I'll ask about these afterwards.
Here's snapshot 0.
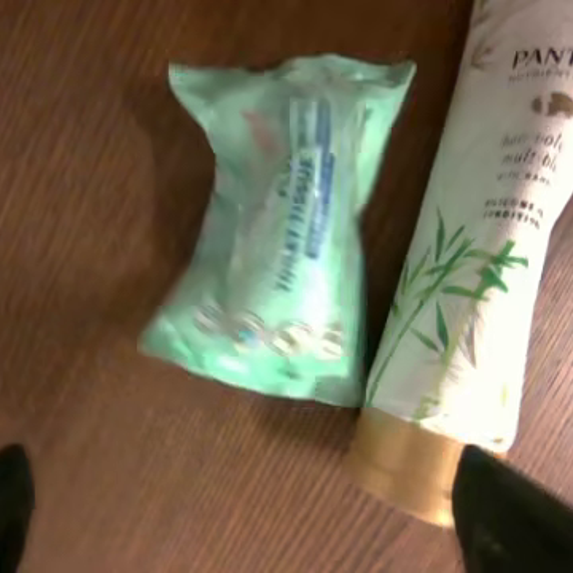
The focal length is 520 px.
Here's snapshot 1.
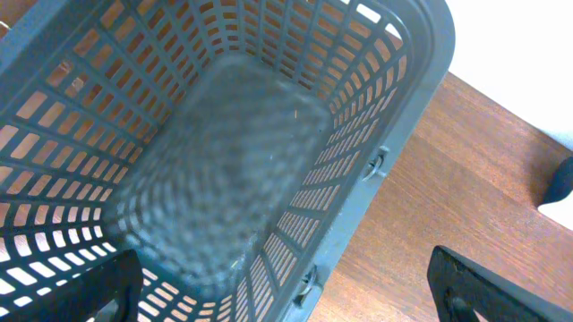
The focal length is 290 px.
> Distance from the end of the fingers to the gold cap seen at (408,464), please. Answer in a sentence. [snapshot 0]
The straight-line distance between the gripper tips and the gold cap seen at (408,464) is 9 cm.
